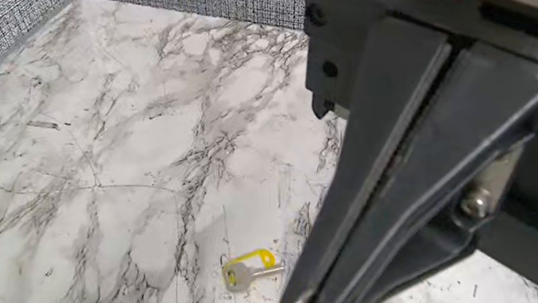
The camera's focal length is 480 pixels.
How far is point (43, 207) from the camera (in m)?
0.50
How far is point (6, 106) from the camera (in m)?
0.63
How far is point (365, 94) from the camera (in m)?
0.12
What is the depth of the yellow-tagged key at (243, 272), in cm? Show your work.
Real span ≈ 5.1 cm
Endpoints: (224, 281), (276, 257)
Span in the image = √((276 − 224)² + (281 − 257)²) = 57 px
Distance = focal length × real span / span in the image = 480 × 5.1 / 57 = 42.9 cm
